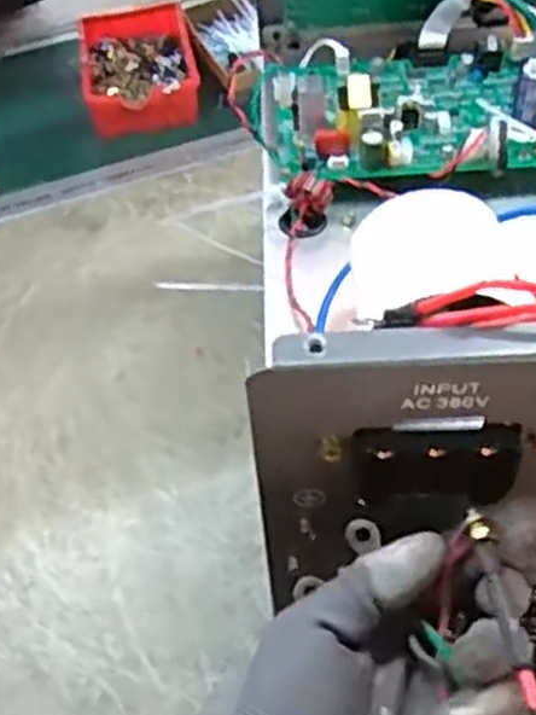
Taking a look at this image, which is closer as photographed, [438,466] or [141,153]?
[438,466]

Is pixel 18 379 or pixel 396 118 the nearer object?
pixel 396 118

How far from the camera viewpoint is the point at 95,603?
66.5 centimetres

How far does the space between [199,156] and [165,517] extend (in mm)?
471

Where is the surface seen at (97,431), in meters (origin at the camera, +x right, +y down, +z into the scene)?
(-0.150, 0.065, 0.773)

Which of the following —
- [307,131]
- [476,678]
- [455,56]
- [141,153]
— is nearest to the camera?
[476,678]

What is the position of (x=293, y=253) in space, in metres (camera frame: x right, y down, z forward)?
(0.016, -0.066, 0.564)

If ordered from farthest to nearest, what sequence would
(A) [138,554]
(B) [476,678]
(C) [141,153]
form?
(C) [141,153] > (A) [138,554] > (B) [476,678]

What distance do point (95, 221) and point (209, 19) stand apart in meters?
0.368

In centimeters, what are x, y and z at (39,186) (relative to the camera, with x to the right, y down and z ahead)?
(-25.5, -19.1, 97.7)

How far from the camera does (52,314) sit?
2.783 feet

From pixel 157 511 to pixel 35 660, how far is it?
5.84 inches

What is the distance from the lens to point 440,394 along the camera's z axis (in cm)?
31.3

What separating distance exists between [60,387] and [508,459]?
0.542 meters

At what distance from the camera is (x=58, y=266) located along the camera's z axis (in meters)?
0.887

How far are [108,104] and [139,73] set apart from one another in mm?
87

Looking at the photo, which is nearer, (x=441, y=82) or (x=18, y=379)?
(x=441, y=82)

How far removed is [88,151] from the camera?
1.023 meters

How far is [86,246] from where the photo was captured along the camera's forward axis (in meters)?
0.906

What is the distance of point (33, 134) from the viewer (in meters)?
1.045

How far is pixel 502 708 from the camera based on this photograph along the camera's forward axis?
0.302m

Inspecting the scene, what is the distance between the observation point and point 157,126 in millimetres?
1031

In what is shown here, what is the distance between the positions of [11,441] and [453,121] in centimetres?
44.7
